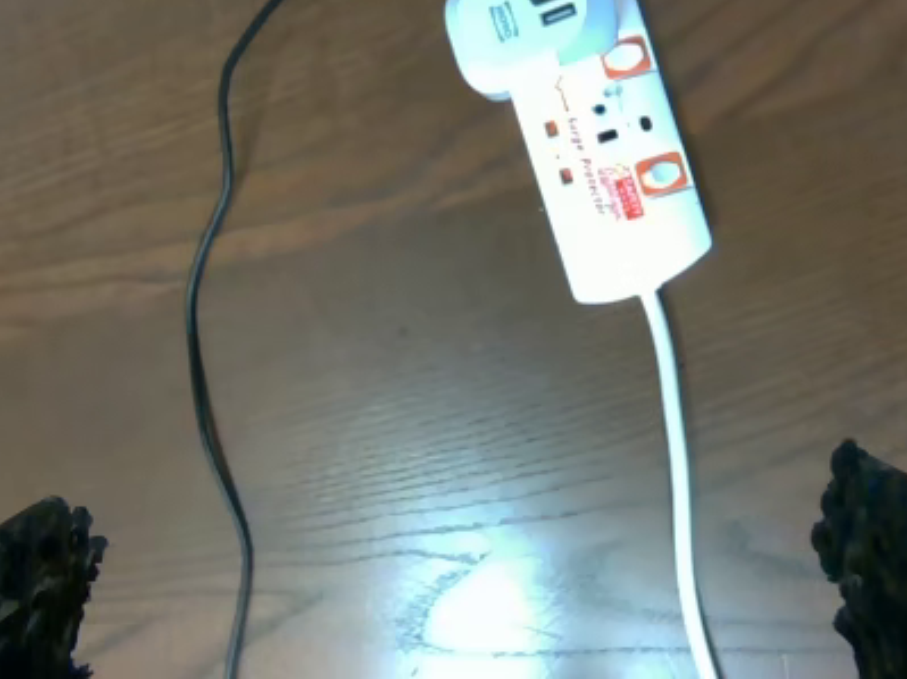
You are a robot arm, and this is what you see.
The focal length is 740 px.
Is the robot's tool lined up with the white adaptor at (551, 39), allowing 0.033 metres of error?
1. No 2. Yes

1

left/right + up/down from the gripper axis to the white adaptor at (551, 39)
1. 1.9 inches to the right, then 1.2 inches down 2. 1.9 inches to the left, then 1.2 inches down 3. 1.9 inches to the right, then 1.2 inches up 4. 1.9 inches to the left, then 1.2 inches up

3

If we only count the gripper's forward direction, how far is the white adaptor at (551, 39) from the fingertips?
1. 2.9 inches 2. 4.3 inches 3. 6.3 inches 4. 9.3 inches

4

